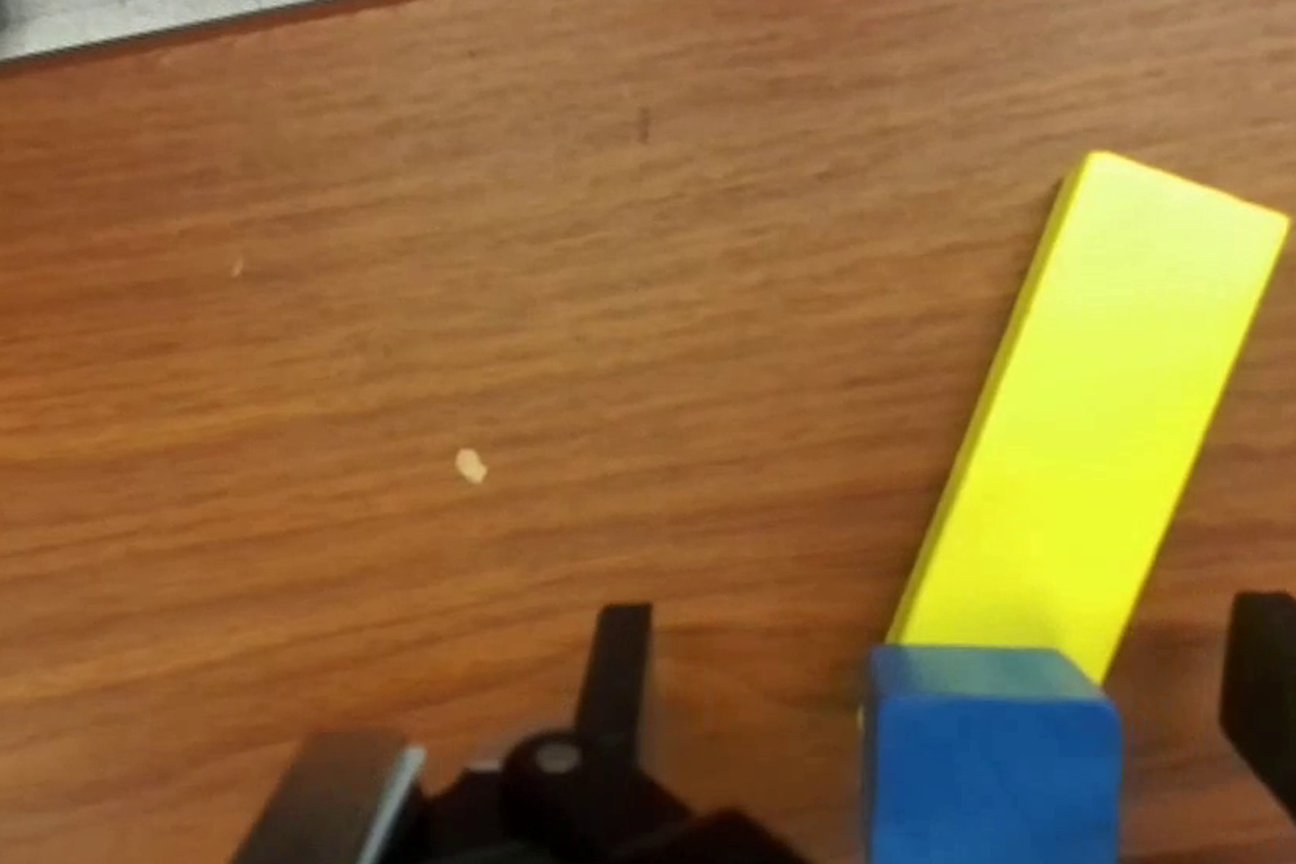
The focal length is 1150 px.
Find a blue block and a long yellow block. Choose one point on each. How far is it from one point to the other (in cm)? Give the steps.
Blue block: pixel (995, 801), depth ~ 14.4 cm
Long yellow block: pixel (1098, 426), depth ~ 17.2 cm
Gap in the image plane ~ 5.4 cm
Depth gap = 17.2 - 14.4 = 2.8 cm
Distance = sqrt(gap in the image plane**2 + depth gap**2) = sqrt(5.4**2 + 2.8**2) = 6.1 cm
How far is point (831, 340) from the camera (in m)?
0.185
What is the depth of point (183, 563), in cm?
19.5
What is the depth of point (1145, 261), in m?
0.169
